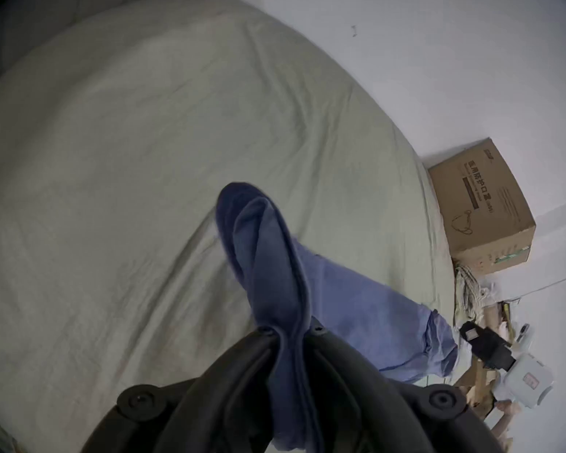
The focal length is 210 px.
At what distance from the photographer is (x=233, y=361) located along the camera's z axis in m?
0.067

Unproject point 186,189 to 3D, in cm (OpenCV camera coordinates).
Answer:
(-8.9, -3.4, 17.6)

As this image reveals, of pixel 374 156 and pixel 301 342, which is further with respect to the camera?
pixel 374 156

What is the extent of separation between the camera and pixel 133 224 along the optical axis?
140 mm

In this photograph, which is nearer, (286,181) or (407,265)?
(286,181)

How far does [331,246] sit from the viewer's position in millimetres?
263

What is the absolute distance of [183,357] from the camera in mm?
129

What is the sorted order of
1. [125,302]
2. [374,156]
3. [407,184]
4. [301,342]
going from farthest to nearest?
[407,184], [374,156], [125,302], [301,342]

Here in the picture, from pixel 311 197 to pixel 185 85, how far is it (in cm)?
22.5

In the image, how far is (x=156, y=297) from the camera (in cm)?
13.5

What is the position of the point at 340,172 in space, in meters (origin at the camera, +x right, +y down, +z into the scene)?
(0.098, -0.094, 0.338)

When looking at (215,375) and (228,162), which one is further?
(228,162)

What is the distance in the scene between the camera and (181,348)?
131 millimetres

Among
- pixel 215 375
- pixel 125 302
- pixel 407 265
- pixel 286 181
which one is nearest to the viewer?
pixel 215 375

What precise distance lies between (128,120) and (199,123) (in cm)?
8.0

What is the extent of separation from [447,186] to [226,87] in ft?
4.038

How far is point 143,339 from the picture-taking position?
0.117 meters

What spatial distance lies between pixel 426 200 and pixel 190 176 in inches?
33.88

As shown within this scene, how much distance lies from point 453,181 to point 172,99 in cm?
131.6

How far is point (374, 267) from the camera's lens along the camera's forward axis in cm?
30.9

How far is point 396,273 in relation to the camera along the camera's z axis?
1.152ft

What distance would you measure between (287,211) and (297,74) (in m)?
0.367

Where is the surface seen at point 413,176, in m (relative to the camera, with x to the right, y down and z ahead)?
(0.509, -0.200, 0.694)
